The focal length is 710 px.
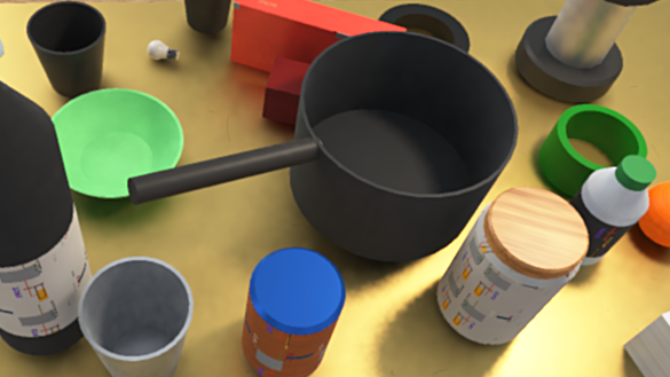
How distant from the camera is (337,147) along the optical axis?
76.0 centimetres

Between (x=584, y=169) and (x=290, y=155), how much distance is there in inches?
12.68

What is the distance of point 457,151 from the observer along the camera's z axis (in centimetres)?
78.2

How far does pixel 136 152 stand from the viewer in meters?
0.713

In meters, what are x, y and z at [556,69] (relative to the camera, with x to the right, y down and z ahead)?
(0.250, -0.135, 0.837)

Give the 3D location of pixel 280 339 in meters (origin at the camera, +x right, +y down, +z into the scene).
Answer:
(-0.041, 0.113, 0.531)

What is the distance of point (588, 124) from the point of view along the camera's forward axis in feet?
2.646

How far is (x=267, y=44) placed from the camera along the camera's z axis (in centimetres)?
77.9

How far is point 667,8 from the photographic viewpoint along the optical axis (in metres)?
0.993

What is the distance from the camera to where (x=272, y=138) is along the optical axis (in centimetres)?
75.8

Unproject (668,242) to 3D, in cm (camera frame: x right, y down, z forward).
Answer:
(32.4, 5.3, 73.2)

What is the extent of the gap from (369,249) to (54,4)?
0.410 meters

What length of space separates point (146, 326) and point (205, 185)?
14.4 centimetres

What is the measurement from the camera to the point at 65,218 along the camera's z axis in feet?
1.545

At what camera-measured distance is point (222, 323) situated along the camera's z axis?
0.627 metres
